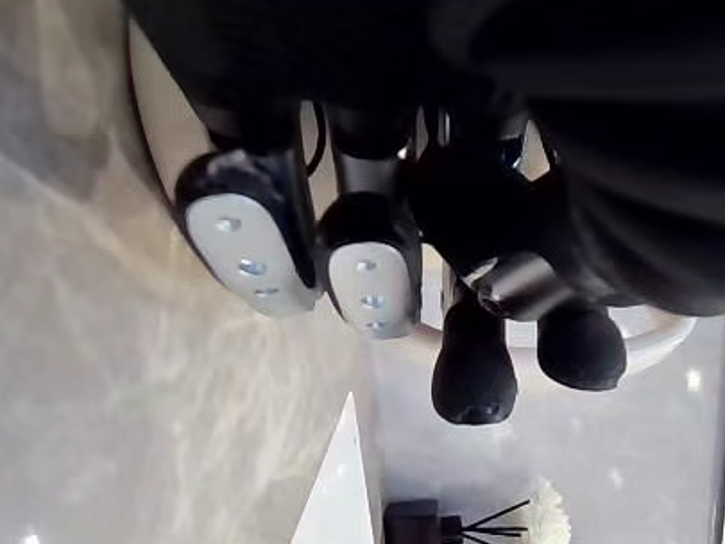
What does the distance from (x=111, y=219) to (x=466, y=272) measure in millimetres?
67

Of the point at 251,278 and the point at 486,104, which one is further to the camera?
the point at 251,278

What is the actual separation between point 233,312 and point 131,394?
0.173ft

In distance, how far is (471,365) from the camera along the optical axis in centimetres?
11.9

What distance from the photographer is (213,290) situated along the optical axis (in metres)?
0.149

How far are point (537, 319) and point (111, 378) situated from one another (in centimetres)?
8.2

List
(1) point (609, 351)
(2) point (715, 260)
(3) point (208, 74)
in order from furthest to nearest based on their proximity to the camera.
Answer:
(1) point (609, 351) > (3) point (208, 74) > (2) point (715, 260)

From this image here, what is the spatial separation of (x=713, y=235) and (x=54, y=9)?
0.348 feet

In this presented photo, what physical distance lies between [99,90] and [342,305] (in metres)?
0.058

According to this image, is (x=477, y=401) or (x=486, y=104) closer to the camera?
(x=486, y=104)

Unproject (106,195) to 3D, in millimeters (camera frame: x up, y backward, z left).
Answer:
(13, -111, 46)

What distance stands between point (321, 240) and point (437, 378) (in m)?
0.043

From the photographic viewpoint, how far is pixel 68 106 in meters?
0.104

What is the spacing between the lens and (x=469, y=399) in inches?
4.58

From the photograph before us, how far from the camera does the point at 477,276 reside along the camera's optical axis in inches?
3.92

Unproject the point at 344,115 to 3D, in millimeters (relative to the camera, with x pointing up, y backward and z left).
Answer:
(23, -87, 2)

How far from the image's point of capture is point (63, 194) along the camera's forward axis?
100 millimetres

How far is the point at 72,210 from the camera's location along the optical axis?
10.2 centimetres

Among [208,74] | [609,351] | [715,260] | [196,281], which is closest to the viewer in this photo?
[715,260]

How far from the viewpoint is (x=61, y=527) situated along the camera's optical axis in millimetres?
87

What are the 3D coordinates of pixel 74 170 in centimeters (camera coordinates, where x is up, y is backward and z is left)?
(1.6, -10.3, 4.7)

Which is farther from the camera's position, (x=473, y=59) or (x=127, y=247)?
(x=127, y=247)

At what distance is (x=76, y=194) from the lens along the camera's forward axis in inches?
4.05
